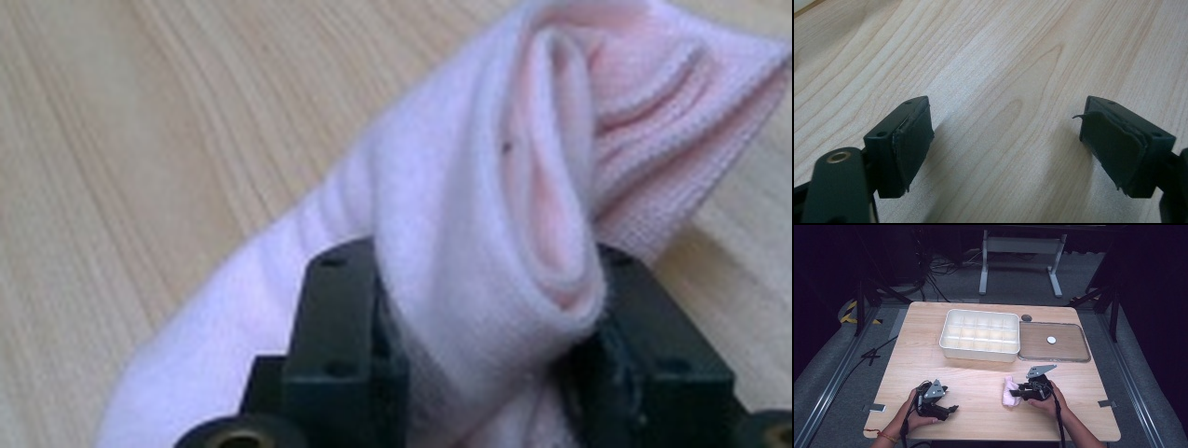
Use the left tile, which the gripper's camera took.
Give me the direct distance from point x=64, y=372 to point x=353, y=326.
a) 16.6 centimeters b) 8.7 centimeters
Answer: b)
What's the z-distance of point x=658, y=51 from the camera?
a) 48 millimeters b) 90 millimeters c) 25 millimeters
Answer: b)
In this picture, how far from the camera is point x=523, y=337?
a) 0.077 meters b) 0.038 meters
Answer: a)
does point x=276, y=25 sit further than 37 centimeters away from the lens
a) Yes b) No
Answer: b)
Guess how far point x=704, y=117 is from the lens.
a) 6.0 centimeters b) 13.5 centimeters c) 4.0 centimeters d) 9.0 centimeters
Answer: d)
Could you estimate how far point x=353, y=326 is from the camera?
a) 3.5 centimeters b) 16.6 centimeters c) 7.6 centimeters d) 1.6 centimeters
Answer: c)
